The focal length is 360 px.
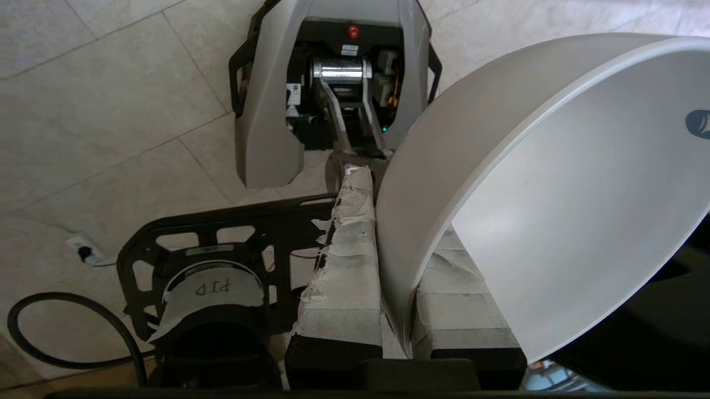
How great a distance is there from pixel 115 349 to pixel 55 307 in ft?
1.265

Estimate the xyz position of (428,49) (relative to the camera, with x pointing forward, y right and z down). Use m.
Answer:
(0.986, 0.194, -0.426)

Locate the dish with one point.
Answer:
(555, 193)

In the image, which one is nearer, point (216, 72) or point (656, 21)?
point (216, 72)

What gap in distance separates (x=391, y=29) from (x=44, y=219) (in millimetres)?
1259

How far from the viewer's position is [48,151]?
105.9cm

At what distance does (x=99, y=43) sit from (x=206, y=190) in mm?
539

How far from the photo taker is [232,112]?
3.803 feet

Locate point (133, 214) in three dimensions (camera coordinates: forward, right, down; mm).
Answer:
(1273, -794, 34)

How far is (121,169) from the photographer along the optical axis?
45.65 inches

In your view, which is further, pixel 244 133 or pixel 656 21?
pixel 656 21

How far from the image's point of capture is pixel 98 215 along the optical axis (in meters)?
1.233

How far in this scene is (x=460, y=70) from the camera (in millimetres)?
1315

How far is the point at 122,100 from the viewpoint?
1.037m

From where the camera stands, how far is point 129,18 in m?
0.920

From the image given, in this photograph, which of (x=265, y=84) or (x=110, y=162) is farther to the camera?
(x=110, y=162)

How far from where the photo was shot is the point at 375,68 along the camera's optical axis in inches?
41.28

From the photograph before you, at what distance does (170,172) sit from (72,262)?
541mm
